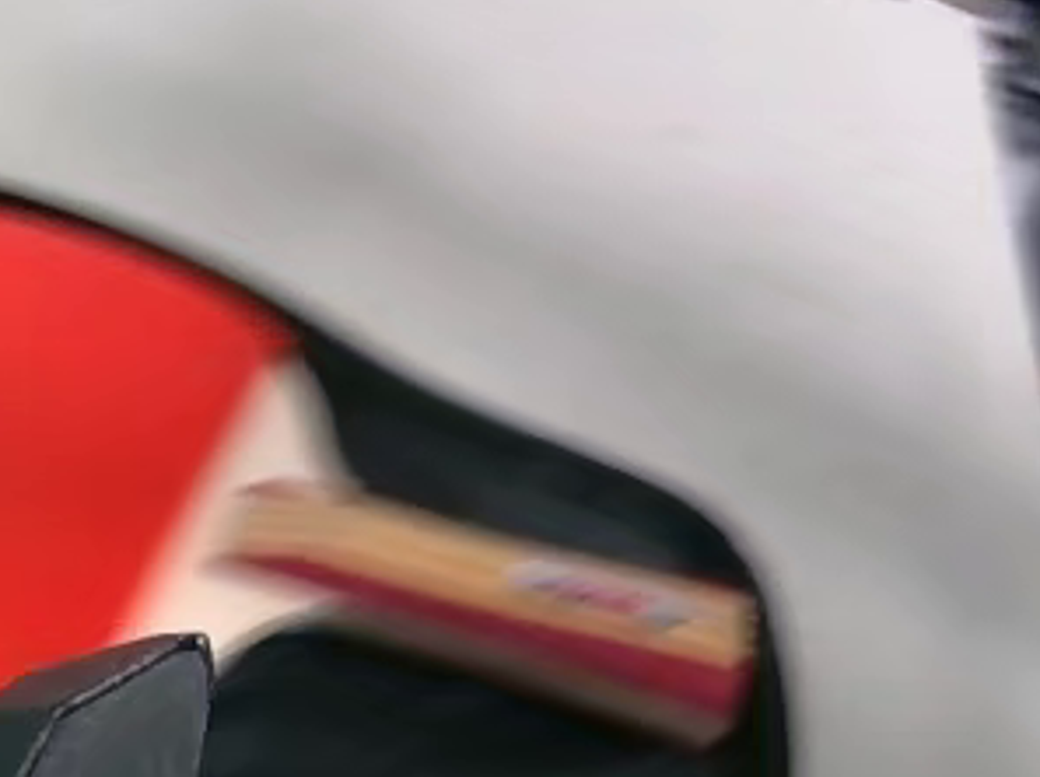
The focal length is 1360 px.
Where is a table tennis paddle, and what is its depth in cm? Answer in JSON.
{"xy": [274, 544], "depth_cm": 25.2}
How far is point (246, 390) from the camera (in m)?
0.28
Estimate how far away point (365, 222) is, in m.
0.35
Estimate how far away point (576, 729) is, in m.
0.24
